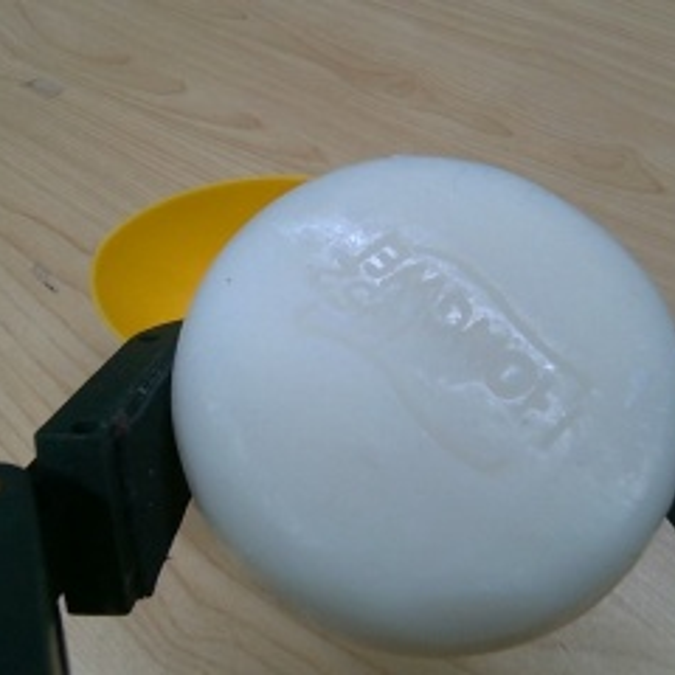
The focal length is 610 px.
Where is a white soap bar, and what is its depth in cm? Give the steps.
Location: (431, 386)
Endpoints: (258, 578), (604, 232)
Apparent span = √((604 - 258)² + (578 - 232)²) = 489 px
Actual span ≈ 6.0 cm
Distance = focal length × actual span / apparent span = 610 × 6.0 / 489 = 7.5 cm
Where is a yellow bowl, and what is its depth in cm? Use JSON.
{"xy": [158, 251], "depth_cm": 17.9}
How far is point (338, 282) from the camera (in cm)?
7.4
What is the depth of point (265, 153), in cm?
26.7
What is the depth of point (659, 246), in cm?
23.2
